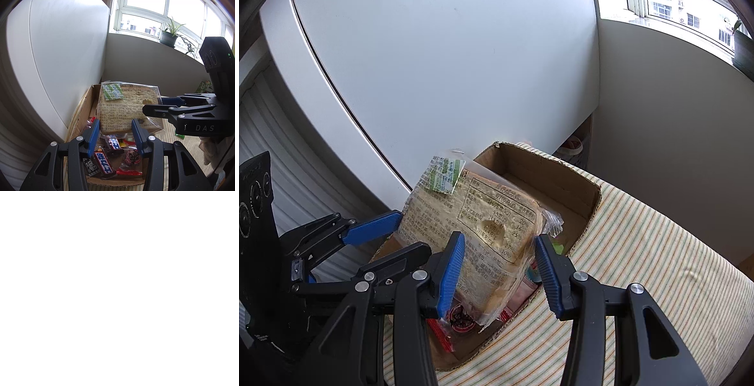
| the white cabinet at pixel [58, 58] z distance from camera (centimeters) | 13.7 |
| spatial distance the surface at [146, 49] to the potted plant at pixel [169, 38] (centimeters) | 22.8 |
| Distance (the open cardboard box at pixel [82, 117], the white cabinet at pixel [58, 58]) (centimeters) | 14.2 |
